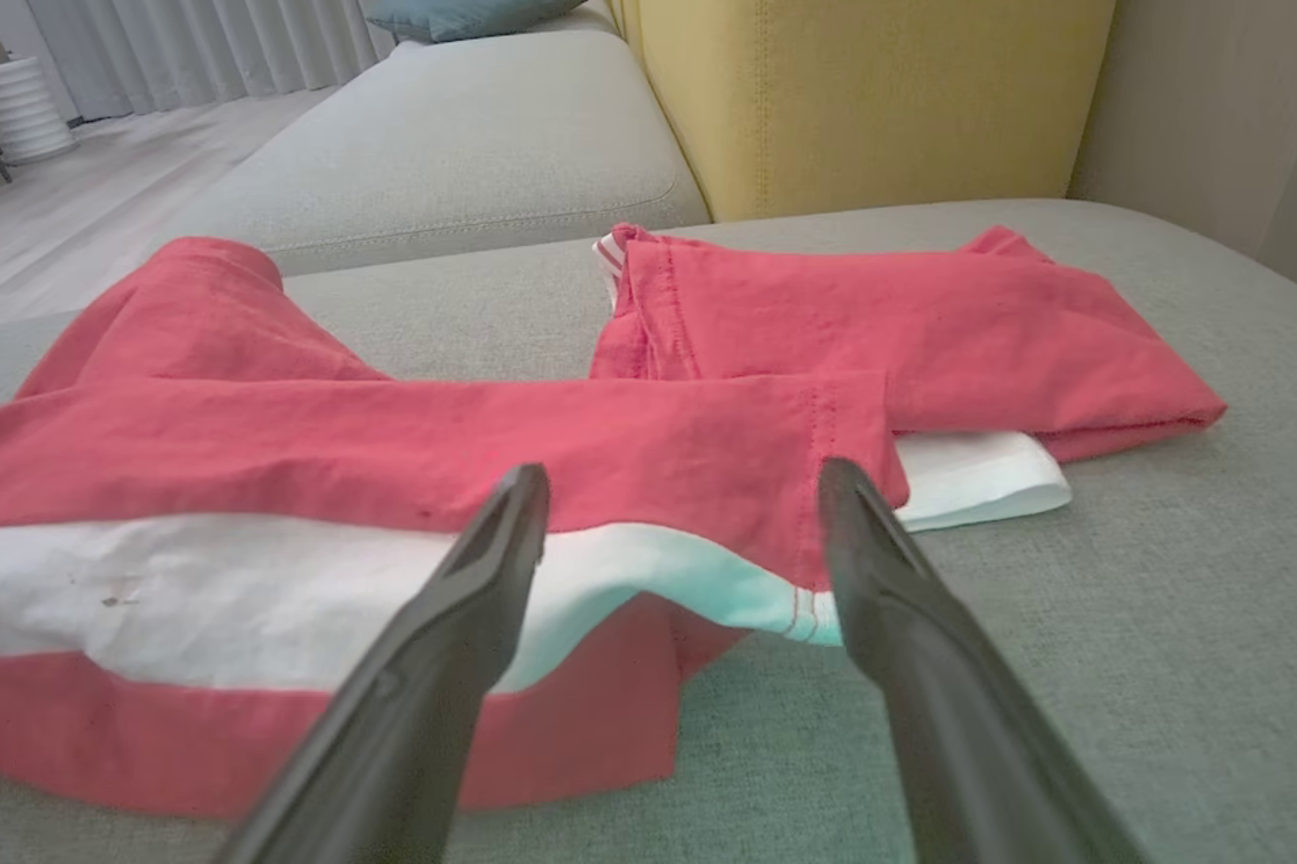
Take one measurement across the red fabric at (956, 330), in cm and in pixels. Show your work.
True size ≈ 20.7 cm
Edges: (624, 272), (1191, 371)
Size in the image = √((1191 - 624)² + (371 - 272)²) = 576 px
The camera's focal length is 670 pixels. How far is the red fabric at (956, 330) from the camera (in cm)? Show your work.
Distance from the camera = focal length · true size / size in the image = 670 · 20.7 / 576 = 24.1 cm
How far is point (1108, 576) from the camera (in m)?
0.198
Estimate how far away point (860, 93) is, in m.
0.516
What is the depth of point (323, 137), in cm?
78.4
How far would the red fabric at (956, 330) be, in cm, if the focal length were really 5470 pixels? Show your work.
Distance from the camera = focal length · true size / size in the image = 5470 · 20.7 / 576 = 196.6 cm
